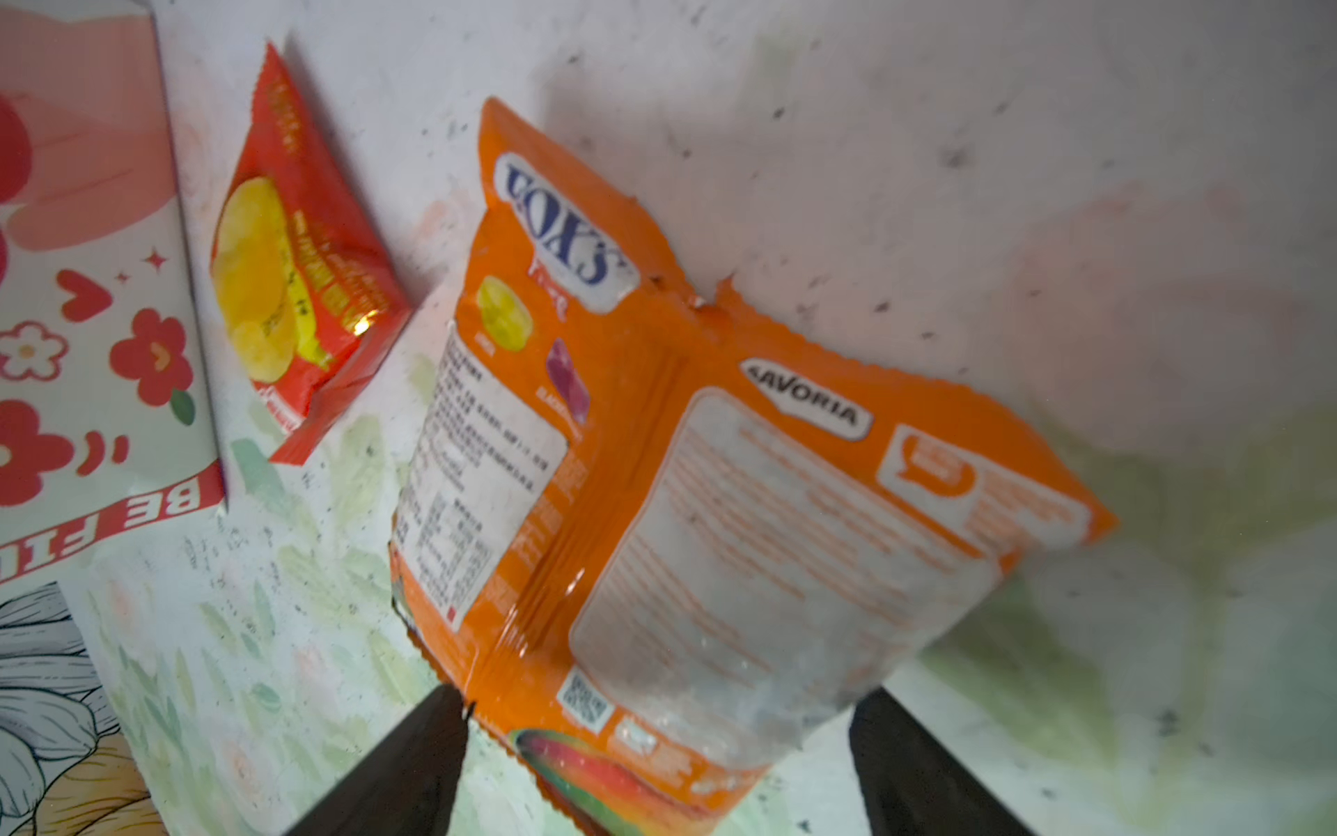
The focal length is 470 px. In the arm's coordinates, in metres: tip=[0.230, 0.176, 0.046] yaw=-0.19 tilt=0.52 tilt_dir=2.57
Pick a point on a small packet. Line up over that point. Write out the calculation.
Small packet: at (313, 306)
Spot straight below the gripper: (649, 712)
Error right in the image ≈ -0.120 m
Error up in the image ≈ 0.073 m
Image right, in the arm's axes = (cos(yaw), sin(yaw)) = (cos(-0.19), sin(-0.19)) = (0.982, -0.189)
Image up, in the arm's axes = (-sin(yaw), cos(yaw)) = (0.189, 0.982)
Move = error right · image right + error up · image up = -0.120 · (0.982, -0.189) + 0.073 · (0.189, 0.982) = (-0.104, 0.094) m
Target = tip + move = (0.230, 0.176) + (-0.104, 0.094) = (0.126, 0.270) m
Distance to move = √((-0.104)² + 0.094²) = 0.140 m
Lined up before moving (within 0.02 m)? 0.140 ≥ 0.02, so no
